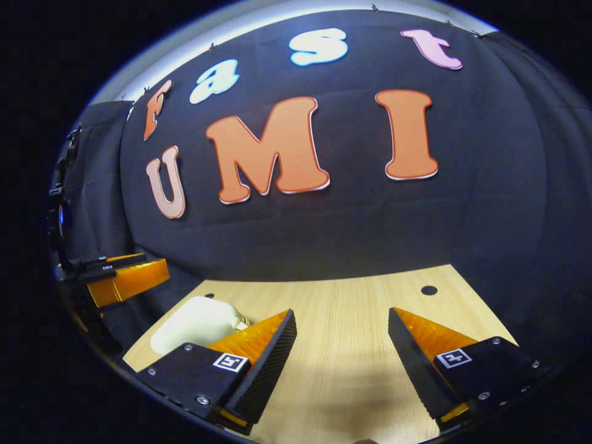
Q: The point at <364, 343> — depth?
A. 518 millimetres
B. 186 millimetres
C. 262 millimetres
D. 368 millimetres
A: D
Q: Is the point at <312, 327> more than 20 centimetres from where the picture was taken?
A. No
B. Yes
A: B
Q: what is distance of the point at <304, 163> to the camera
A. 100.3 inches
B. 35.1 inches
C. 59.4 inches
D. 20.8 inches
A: D
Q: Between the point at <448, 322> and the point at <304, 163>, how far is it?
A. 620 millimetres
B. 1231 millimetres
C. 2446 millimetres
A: A
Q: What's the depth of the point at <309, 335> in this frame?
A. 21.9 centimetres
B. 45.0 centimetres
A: B
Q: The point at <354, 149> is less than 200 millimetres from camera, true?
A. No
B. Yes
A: A
